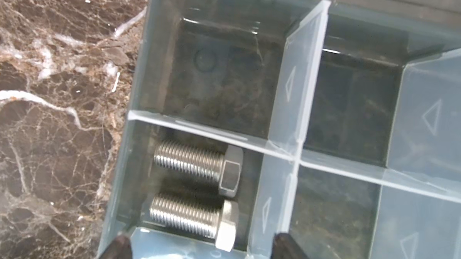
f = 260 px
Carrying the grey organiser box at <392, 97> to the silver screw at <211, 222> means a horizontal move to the left in the frame.
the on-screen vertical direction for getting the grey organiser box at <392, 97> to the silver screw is down
